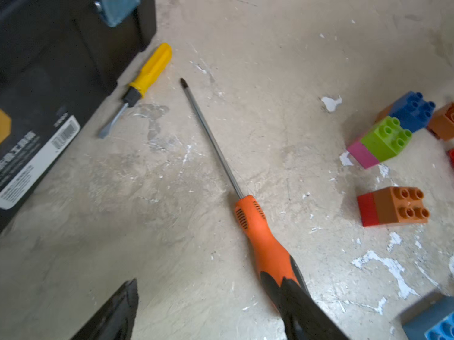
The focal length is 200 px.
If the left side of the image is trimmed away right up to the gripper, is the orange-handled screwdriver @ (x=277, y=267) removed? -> no
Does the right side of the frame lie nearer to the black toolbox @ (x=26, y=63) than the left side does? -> no
